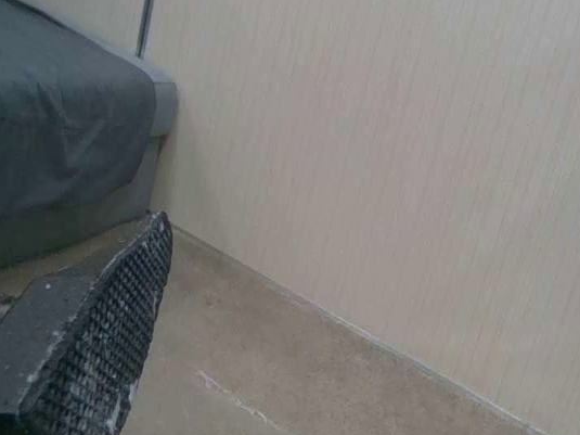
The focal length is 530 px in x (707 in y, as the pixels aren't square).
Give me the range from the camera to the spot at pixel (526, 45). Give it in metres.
1.067 m

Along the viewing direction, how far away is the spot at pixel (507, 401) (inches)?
47.7 in

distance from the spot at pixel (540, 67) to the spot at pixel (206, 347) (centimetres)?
81.0 cm

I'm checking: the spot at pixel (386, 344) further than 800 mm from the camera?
yes

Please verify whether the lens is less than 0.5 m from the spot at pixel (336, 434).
no

